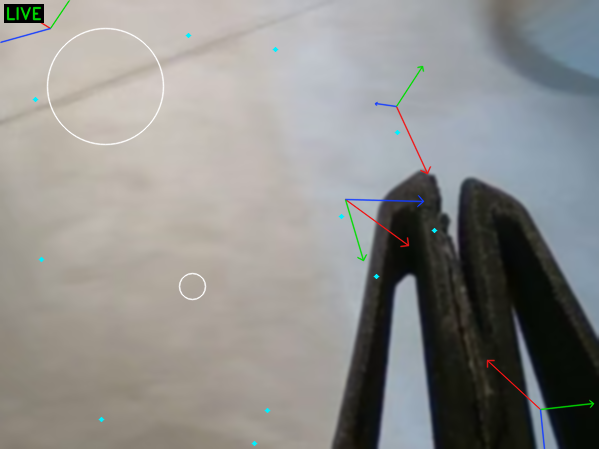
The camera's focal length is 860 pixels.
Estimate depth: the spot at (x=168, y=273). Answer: 0.738 m
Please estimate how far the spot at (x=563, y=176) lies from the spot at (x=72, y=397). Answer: 0.462 m
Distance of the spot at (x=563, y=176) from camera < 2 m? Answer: yes
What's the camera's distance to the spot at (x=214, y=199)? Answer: 0.738 m
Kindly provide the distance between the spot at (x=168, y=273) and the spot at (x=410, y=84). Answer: 0.262 m
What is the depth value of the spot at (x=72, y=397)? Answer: 0.737 m
